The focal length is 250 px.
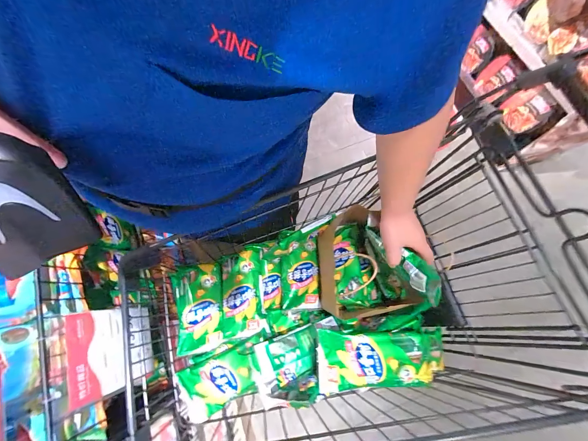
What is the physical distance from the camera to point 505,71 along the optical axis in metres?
1.23

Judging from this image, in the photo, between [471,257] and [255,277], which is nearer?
[471,257]

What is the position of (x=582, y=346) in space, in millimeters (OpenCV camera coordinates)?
(407, 177, 354)

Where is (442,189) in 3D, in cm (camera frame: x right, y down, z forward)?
(30.9, -6.4, 52.2)

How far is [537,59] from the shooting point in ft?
3.60

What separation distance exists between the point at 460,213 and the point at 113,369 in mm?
717

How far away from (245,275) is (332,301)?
0.21 meters

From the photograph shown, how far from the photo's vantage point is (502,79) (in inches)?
49.11

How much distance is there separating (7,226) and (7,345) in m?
0.35

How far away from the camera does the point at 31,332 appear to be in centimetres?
40.0

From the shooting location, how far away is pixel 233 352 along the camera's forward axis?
0.53 meters

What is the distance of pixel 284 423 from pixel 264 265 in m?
0.71

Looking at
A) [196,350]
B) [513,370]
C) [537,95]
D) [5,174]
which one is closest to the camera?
[5,174]

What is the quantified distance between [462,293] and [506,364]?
0.434 feet

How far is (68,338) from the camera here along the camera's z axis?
40.7cm

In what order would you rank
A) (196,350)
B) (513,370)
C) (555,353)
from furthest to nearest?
(196,350), (513,370), (555,353)

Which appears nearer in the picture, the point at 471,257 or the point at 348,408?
the point at 471,257

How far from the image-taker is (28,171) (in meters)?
0.18

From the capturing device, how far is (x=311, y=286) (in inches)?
24.22

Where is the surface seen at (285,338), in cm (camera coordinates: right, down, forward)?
(-1.8, 25.0, 53.3)

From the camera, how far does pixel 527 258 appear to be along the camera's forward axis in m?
0.40

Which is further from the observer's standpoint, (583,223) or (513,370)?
(513,370)

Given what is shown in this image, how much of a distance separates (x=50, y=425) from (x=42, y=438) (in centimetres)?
1.6
